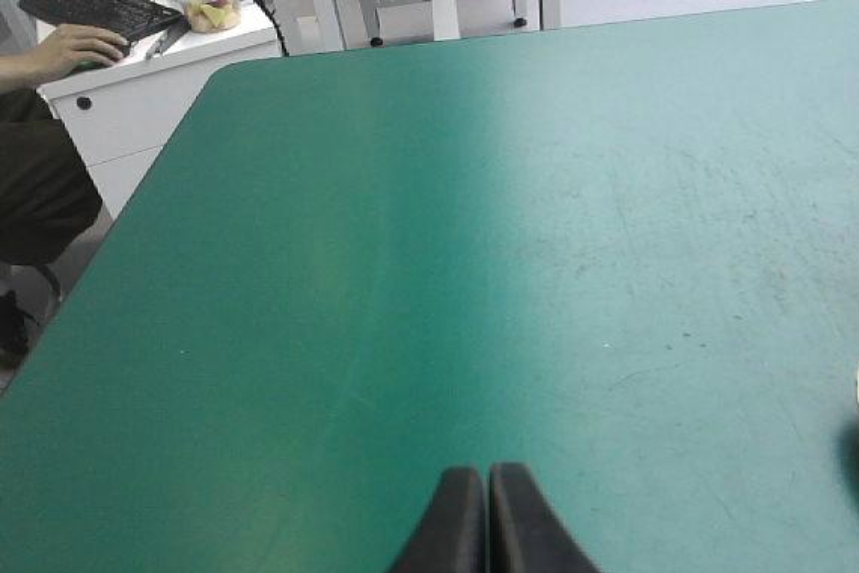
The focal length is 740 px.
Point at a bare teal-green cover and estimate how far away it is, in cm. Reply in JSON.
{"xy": [498, 257], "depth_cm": 43.6}
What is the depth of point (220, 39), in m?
1.243
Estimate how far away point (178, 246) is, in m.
0.477
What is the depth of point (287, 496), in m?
0.325
